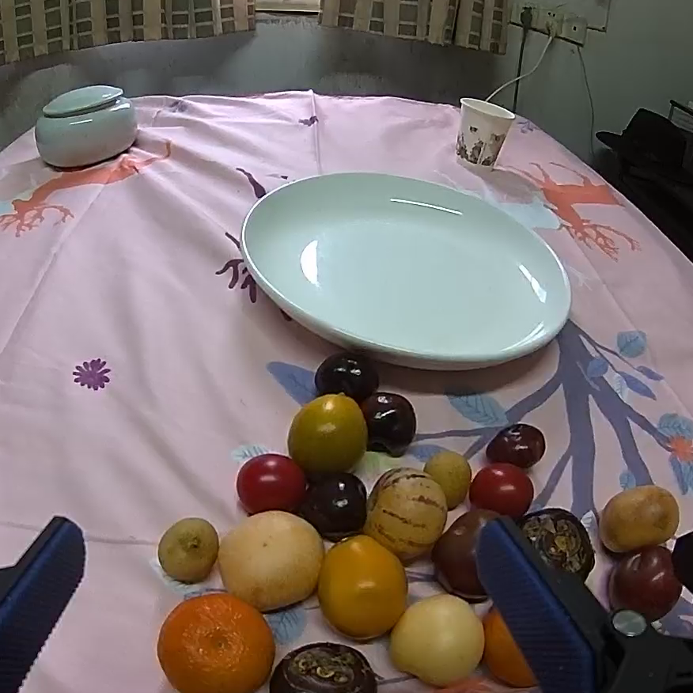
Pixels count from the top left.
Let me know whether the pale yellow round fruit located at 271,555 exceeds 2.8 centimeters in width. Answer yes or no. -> Yes
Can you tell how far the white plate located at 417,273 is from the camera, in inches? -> 14 inches
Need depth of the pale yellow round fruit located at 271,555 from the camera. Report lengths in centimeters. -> 19 centimeters
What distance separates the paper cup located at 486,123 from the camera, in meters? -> 0.49 meters
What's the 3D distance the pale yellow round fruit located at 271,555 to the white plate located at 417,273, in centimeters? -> 26 centimeters
